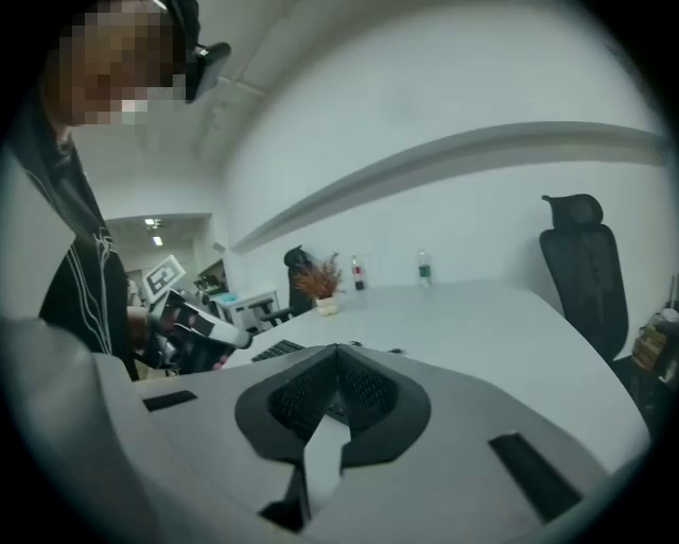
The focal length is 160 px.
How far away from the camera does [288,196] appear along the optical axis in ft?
4.042

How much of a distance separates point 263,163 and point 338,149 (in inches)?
38.10

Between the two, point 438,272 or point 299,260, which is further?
point 299,260

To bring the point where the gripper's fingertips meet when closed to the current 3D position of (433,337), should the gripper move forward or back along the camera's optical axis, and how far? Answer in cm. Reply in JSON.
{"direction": "forward", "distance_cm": 26.6}

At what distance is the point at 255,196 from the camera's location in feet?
5.087

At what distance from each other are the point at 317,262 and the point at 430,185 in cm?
100.1

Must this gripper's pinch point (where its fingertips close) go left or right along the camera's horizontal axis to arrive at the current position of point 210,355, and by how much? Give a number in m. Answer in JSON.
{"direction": "left", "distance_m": 0.182}

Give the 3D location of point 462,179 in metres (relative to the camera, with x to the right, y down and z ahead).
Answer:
(0.652, -0.474, 0.654)

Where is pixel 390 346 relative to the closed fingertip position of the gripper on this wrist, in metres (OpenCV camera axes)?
(0.145, 0.149, 0.277)

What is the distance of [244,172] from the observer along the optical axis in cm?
165.2

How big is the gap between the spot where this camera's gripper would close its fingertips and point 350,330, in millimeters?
450

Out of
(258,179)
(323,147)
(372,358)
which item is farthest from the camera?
(258,179)

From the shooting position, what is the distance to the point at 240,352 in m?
0.476

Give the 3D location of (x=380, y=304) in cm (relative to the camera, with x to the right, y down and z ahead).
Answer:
(19.7, 16.4, 72.6)

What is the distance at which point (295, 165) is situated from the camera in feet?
3.686

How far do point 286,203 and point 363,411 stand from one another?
1.404m

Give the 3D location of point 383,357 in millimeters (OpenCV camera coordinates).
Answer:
(27, 53, 87)

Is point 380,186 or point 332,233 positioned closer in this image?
point 380,186

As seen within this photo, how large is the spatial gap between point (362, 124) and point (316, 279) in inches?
36.99

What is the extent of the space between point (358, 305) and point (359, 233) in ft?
1.724

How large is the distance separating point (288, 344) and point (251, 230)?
1647mm

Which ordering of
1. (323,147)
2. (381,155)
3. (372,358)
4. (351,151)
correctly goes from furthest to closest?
(323,147), (351,151), (381,155), (372,358)

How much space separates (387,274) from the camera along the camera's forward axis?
1.013 m

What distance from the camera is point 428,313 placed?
20.16 inches

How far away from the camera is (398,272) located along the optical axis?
96.8cm

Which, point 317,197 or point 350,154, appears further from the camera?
point 317,197

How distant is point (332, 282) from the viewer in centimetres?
70.1
